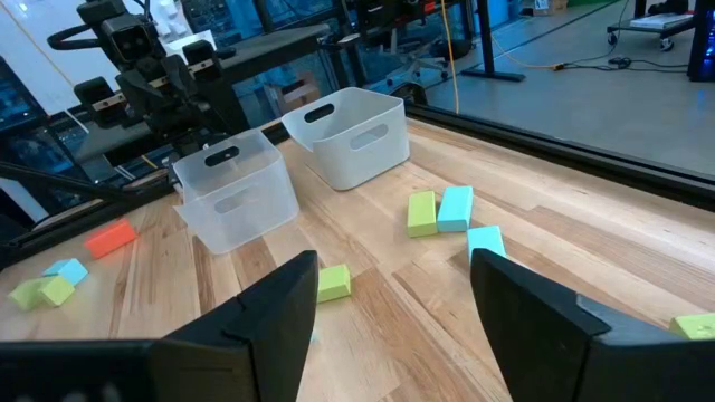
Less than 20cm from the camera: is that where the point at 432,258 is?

No.

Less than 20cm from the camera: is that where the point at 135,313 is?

No.

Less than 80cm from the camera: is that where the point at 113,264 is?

Yes.

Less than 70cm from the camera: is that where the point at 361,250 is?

Yes.

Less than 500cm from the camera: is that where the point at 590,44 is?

Yes.

